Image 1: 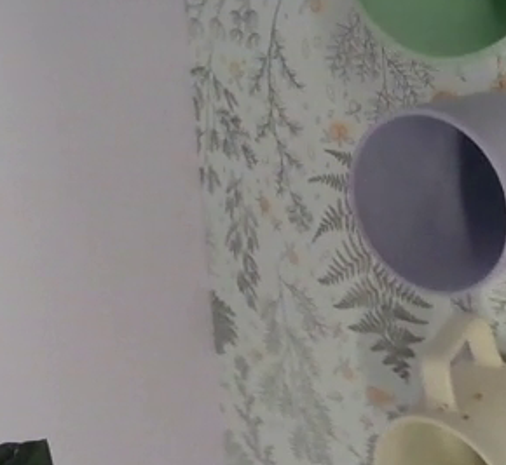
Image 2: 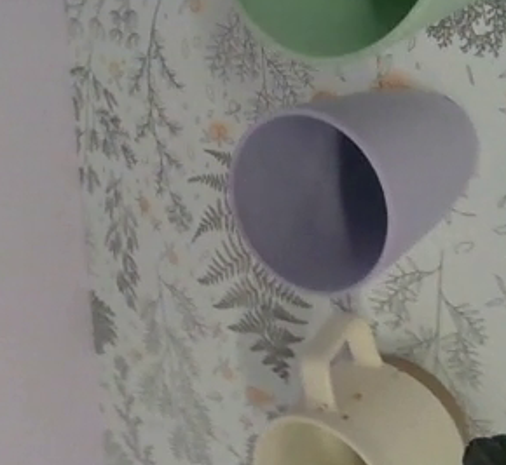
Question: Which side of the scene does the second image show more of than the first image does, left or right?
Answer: right

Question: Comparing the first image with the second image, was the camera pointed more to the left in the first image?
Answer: yes

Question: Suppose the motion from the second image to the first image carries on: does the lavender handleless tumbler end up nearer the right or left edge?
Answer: right

